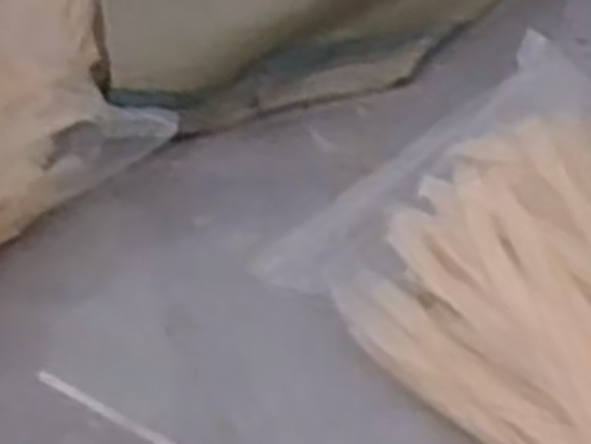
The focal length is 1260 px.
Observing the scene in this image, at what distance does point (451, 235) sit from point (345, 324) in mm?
96

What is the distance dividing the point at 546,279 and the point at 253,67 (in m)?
0.341

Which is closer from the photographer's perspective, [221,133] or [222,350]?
[222,350]

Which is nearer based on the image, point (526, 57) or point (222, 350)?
point (222, 350)

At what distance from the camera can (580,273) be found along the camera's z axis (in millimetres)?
813

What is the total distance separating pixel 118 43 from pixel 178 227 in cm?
15.0

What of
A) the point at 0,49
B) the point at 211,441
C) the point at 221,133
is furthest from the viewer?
the point at 221,133

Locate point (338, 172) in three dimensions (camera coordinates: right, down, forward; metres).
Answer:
(0.036, -0.041, 1.031)

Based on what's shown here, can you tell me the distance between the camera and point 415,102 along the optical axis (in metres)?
1.086

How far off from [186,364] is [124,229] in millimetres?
147

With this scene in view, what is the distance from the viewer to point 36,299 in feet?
3.038

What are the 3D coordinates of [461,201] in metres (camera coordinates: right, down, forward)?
(0.115, -0.014, 0.864)

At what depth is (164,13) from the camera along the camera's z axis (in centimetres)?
99.7

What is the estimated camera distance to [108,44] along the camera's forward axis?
983mm

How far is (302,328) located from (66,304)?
179mm

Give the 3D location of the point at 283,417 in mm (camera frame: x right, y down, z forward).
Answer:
(-8, 130, 838)

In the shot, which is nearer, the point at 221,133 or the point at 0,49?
the point at 0,49

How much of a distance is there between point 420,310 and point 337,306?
0.208 feet

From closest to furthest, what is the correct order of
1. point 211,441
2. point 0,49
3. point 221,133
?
1. point 211,441
2. point 0,49
3. point 221,133

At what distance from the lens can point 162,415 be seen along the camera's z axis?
851 millimetres

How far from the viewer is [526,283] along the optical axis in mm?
822

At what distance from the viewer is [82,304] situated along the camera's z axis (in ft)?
3.043

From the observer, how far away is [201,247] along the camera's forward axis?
955 millimetres
